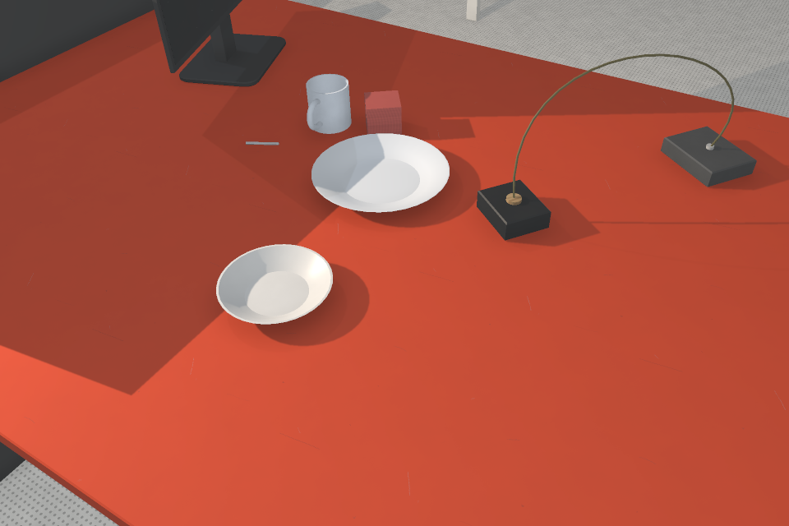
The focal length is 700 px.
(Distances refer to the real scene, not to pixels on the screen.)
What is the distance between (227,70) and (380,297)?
2.406ft

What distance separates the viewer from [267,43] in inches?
60.04

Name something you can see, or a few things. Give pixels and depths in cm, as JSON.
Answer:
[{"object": "plate", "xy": [274, 283], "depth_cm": 96.6}]

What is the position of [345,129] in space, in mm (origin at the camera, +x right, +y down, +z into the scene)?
(-88, -242, 1271)

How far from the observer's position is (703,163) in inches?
43.87

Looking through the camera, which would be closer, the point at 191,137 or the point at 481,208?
the point at 481,208

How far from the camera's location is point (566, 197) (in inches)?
43.49

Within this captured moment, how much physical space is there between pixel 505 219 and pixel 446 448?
37.4cm

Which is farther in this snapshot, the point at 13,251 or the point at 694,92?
the point at 694,92

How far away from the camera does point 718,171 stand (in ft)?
3.610

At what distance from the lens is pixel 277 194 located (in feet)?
3.703

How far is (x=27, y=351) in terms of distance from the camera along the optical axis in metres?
0.890

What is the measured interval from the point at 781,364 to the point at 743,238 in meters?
0.239

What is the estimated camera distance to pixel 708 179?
110.6 cm

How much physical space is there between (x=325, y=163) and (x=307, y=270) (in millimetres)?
252

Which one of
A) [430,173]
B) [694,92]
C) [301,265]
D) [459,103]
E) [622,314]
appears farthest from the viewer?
[694,92]

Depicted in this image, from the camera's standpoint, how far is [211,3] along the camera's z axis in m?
1.345

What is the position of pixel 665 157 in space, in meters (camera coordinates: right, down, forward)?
(0.456, -0.178, 1.182)
